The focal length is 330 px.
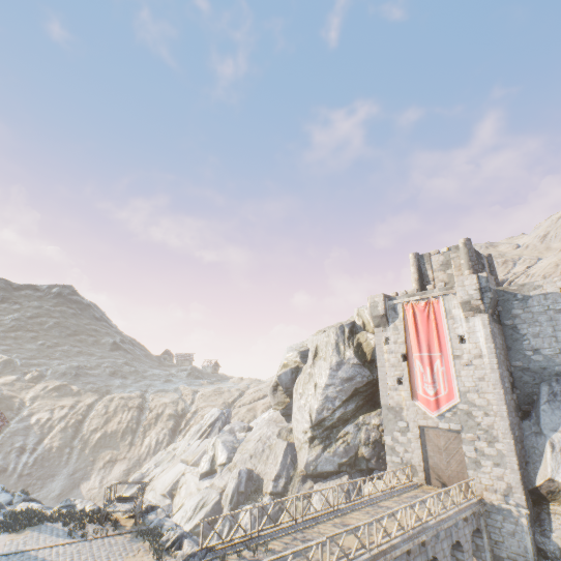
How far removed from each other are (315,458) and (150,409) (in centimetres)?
4296

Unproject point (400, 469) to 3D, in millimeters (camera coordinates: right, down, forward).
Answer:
(8421, 13490, 24545)

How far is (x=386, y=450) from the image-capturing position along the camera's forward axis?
1093 inches

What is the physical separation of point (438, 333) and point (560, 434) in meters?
8.74

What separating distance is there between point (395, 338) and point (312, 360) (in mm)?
11420

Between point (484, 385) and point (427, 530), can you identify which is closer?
point (427, 530)

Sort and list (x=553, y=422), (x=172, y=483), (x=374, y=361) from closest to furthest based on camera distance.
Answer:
(x=553, y=422)
(x=374, y=361)
(x=172, y=483)

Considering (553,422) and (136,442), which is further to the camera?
(136,442)

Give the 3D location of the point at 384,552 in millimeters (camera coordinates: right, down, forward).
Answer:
(4406, 11694, 14841)

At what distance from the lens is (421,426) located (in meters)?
26.4

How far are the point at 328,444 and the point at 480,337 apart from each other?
16.5 metres

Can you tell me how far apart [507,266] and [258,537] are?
80074 millimetres

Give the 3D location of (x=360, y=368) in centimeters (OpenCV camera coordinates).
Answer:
(749, 843, 3226)

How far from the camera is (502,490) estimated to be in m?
22.0

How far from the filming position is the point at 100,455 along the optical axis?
4940 cm

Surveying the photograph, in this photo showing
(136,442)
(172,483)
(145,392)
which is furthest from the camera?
(145,392)

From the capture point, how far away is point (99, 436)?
173ft

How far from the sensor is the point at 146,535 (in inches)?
599

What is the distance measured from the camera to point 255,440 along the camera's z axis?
39799 mm

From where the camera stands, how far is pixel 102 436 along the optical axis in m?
53.0

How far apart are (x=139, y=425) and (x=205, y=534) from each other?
32.5 m

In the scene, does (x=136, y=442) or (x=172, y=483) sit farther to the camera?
(x=136, y=442)

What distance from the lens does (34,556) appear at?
13.1 meters
